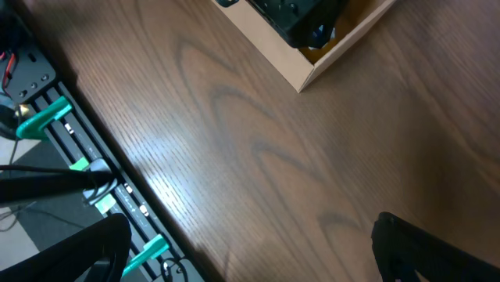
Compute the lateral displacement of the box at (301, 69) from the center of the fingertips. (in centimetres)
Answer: About 5.9 centimetres right.
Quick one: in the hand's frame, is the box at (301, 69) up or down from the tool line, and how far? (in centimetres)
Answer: Move 2.4 centimetres up.
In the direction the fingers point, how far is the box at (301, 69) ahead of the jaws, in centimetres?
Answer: Approximately 22.4 centimetres.
